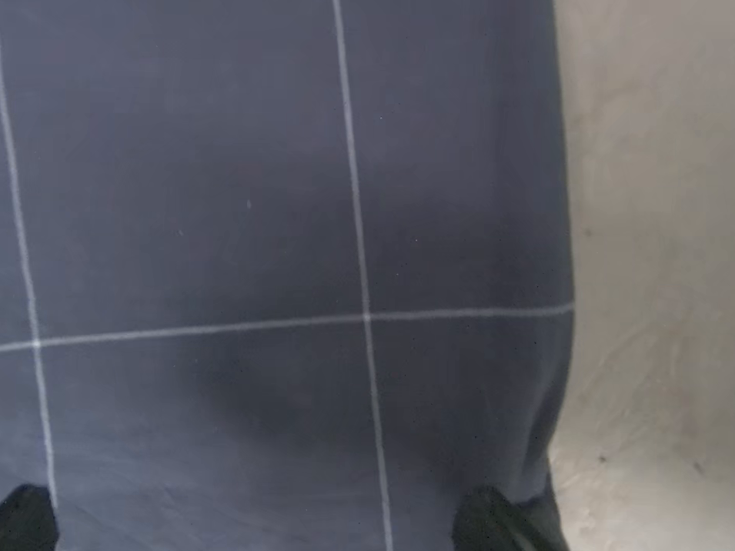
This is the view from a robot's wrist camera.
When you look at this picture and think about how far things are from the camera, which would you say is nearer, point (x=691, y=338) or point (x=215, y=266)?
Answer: point (x=215, y=266)
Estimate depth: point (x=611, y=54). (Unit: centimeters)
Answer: approx. 15.5 centimeters
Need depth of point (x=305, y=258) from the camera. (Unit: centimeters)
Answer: approx. 14.4 centimeters
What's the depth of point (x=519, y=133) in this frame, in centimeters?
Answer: approx. 15.3 centimeters
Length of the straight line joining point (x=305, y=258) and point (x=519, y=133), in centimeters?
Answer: approx. 6.7 centimeters
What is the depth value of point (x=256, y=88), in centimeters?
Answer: approx. 13.2 centimeters
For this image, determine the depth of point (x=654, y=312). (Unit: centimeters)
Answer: approx. 17.0 centimeters
